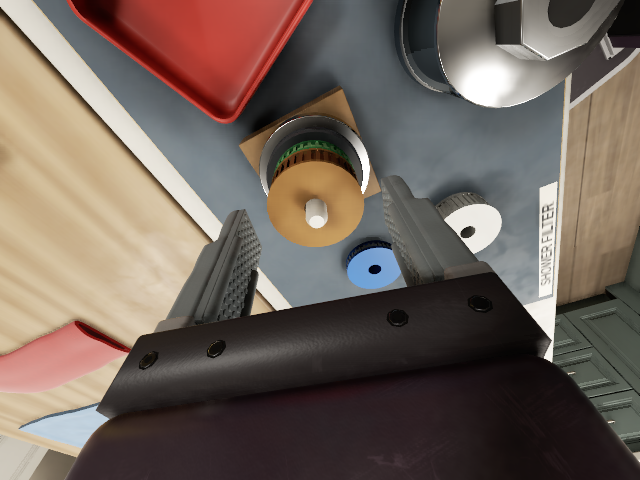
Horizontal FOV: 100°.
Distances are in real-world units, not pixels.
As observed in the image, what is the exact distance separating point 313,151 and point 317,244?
2.21 inches

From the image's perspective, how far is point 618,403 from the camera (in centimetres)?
129.3

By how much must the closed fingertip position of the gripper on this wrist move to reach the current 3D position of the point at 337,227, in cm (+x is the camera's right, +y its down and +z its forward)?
(1.2, 0.7, 1.0)

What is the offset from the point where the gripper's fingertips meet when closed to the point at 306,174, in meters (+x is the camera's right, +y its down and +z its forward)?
(-0.005, -0.021, -0.010)

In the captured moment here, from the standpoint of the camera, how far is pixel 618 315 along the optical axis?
5.047 feet

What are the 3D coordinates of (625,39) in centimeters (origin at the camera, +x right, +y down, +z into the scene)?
(76.2, -50.0, 67.0)

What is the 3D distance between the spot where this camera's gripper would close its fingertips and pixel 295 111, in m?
0.084

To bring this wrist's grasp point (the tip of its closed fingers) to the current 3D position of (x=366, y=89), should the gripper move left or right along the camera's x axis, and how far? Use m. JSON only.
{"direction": "right", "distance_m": 0.034}

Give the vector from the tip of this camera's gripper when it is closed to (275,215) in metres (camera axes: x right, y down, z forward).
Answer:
(-0.024, 0.000, 0.004)

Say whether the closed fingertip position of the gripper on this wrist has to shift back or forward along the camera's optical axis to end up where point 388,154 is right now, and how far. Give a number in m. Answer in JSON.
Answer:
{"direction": "forward", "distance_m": 0.062}

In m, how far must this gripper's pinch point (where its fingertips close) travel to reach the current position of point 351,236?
0.114

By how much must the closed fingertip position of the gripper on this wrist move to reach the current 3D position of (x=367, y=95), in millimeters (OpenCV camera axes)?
(35, -88, 37)

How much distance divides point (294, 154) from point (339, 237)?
5.6 centimetres

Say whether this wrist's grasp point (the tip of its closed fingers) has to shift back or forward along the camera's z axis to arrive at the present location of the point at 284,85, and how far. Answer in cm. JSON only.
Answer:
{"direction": "forward", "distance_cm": 3.1}

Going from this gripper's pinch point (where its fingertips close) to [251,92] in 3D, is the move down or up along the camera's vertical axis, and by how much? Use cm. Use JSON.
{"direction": "up", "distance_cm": 7.7}

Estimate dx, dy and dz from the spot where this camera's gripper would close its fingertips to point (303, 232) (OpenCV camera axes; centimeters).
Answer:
(-0.8, 1.0, 1.2)

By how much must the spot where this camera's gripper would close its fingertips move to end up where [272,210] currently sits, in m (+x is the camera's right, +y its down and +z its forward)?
(-0.026, -0.003, 0.002)

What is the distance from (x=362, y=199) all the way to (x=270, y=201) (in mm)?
52

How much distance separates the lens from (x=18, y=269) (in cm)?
28.4

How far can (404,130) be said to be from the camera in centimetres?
20.4
